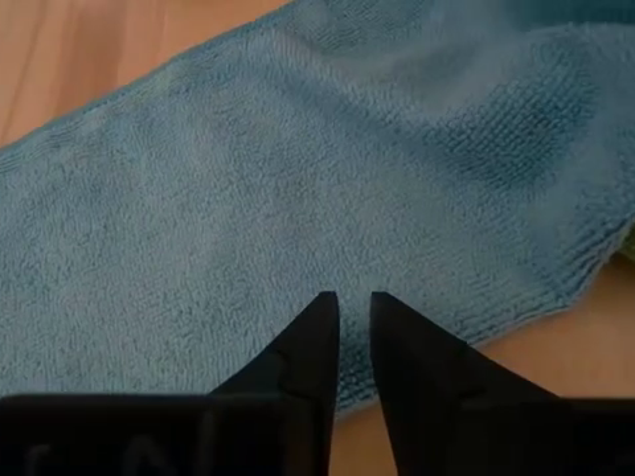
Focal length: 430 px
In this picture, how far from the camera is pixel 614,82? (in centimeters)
10.3 centimeters
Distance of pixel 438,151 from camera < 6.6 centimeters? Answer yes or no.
No
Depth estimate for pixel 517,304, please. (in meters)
0.114 meters
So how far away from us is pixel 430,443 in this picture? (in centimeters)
6.6 centimeters
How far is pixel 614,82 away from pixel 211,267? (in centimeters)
12.1 centimeters
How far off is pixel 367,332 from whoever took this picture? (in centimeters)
11.9 centimeters
